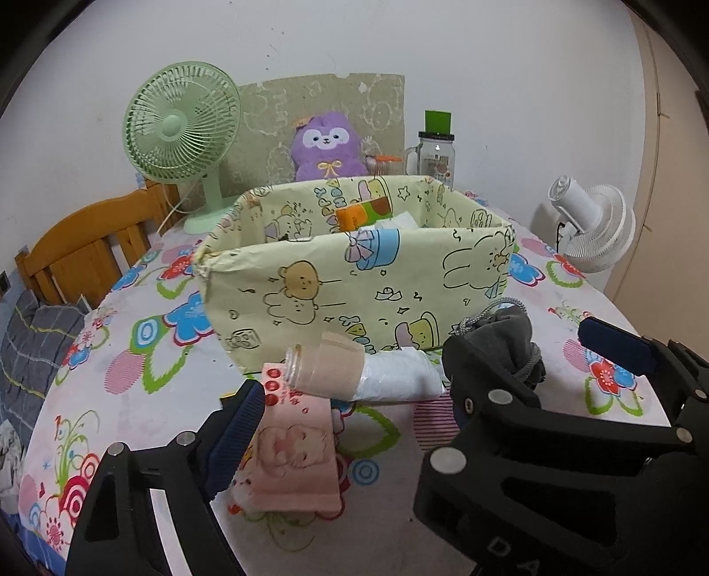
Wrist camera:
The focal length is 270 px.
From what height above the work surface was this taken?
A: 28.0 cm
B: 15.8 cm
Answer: B
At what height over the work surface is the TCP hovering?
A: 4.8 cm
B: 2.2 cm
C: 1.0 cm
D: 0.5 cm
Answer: A
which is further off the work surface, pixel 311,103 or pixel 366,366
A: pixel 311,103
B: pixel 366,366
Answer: A
